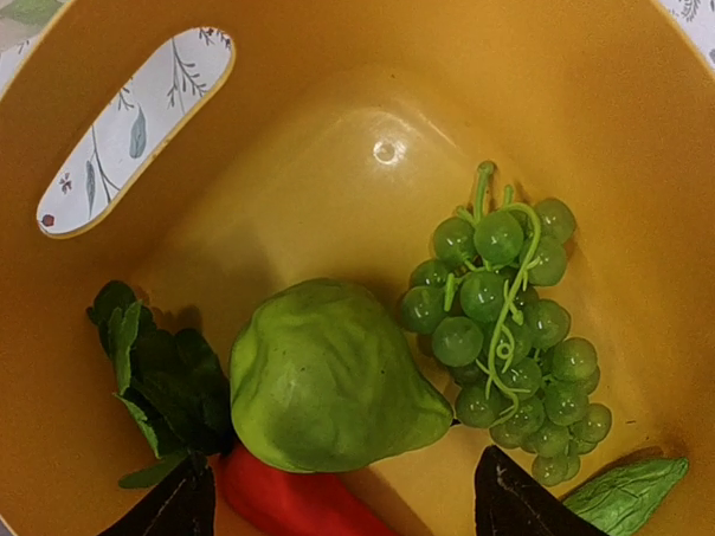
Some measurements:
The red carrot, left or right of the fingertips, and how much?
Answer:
1.3 centimetres to the left
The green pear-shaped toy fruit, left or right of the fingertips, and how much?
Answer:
0.3 centimetres to the left
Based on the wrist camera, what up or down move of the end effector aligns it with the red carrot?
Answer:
7.3 centimetres down
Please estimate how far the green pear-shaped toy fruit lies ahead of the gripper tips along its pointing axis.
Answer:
2.1 centimetres
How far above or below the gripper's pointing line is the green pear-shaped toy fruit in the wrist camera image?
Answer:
0.7 centimetres up
